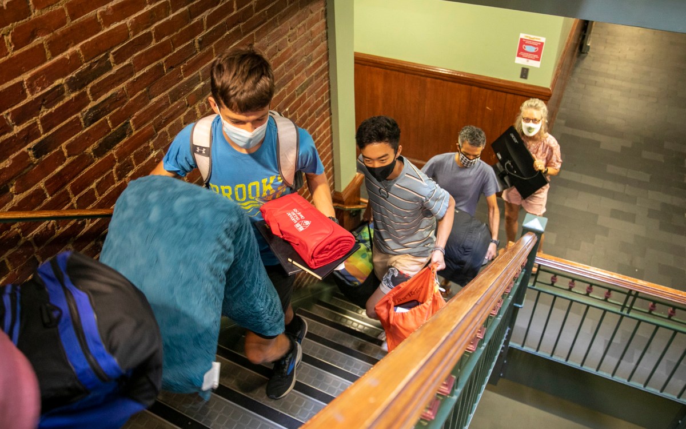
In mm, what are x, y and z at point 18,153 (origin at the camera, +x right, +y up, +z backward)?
(-1235, 231, -1926)

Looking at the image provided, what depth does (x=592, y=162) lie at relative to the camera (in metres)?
7.04

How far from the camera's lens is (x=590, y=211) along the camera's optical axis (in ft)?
20.6

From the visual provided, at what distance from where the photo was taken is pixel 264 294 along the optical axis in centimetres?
181

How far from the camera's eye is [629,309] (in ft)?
12.1

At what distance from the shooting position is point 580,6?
10.4ft

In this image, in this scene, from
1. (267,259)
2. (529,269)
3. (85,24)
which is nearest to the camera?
(85,24)

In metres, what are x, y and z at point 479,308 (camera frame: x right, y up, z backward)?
(0.45, -0.31, -1.68)

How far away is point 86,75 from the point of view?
2.10 m

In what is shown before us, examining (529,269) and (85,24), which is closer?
(85,24)

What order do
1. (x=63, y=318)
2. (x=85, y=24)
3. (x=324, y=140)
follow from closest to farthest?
(x=63, y=318)
(x=85, y=24)
(x=324, y=140)

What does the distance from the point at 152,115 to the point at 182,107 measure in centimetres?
22

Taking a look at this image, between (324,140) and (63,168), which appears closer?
(63,168)

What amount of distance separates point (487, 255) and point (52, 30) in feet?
10.6

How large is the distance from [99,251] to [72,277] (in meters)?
1.48

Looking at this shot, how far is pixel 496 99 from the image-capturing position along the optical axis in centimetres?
606

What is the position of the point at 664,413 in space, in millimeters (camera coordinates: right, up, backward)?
(2829, -1748, -4457)

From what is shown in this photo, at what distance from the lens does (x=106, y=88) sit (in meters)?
2.22

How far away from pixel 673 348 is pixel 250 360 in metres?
4.18

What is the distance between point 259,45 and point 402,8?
343 centimetres

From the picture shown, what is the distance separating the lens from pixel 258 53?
209 centimetres

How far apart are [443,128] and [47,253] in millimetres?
5349

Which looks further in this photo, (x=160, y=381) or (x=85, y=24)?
(x=85, y=24)
